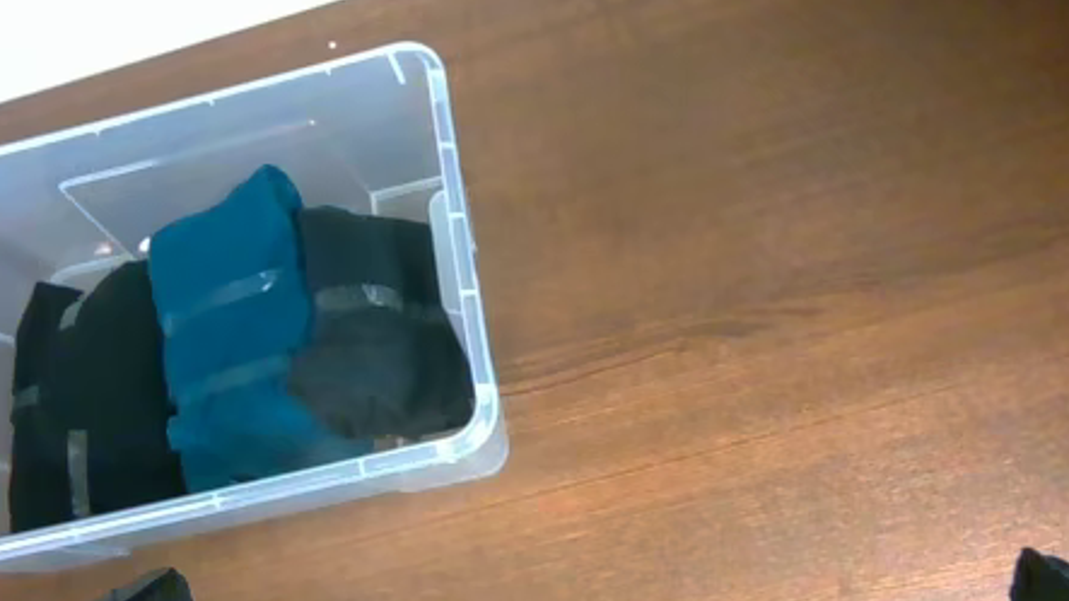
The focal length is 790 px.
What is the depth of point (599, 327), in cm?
56.5
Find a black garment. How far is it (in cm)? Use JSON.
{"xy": [380, 372], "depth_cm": 48.7}
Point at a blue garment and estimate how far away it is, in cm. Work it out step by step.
Pixel: (225, 266)
Opposite edges: (164, 352), (310, 310)
Span in pixels = √((310 - 164)² + (352 - 310)²) = 152 px
Physical span ≈ 10.3 cm
Depth = focal length × physical span / span in pixels = 790 × 10.3 / 152 = 53.5 cm
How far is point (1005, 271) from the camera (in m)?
0.540
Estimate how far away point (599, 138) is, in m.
0.626
